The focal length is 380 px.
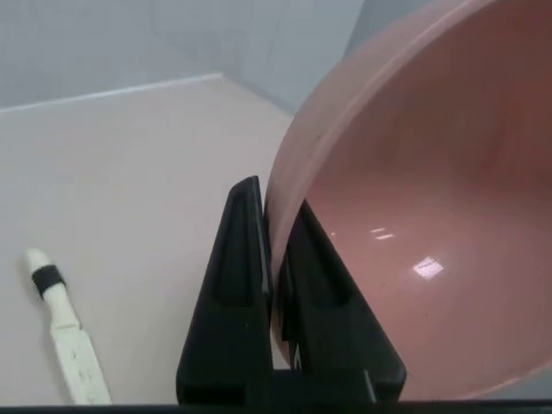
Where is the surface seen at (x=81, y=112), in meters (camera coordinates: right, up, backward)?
(-0.325, 0.158, -0.593)

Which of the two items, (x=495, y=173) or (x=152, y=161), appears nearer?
(x=495, y=173)

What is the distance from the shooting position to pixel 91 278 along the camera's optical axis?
1.127 ft

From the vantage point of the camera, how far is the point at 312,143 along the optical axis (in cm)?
8.5

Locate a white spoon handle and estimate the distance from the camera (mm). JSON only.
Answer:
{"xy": [68, 328], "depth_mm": 289}

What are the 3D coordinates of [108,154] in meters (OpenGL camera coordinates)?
(-0.243, 0.076, -0.521)

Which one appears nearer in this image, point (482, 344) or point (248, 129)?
point (482, 344)

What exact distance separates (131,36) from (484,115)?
0.652m

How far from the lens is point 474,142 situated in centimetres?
15.3

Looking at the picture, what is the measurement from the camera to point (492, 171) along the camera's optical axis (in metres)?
0.159

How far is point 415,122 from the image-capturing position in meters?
0.143

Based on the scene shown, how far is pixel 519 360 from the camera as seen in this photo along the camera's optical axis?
0.146 metres

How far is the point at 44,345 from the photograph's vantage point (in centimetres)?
27.9

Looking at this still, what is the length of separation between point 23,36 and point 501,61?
596 mm

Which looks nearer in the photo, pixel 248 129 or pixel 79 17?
pixel 79 17

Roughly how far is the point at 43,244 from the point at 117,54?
0.418 metres

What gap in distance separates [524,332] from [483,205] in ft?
0.167

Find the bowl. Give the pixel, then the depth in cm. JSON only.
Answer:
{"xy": [446, 230], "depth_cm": 16.7}

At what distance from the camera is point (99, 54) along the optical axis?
1.992ft
